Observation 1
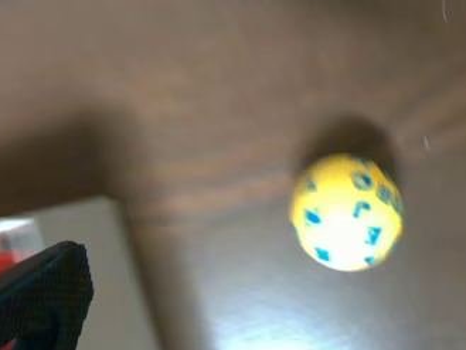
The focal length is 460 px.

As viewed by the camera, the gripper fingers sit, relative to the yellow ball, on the left.
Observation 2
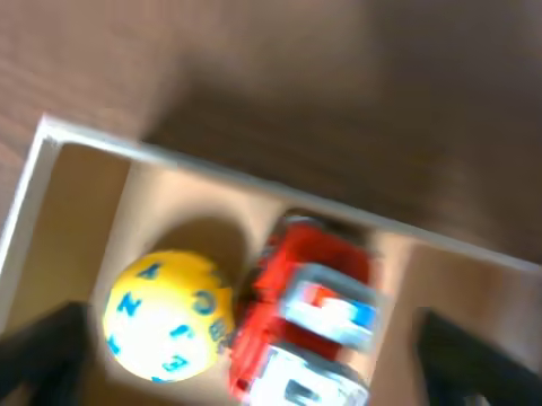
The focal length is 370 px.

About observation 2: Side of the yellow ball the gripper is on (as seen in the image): right
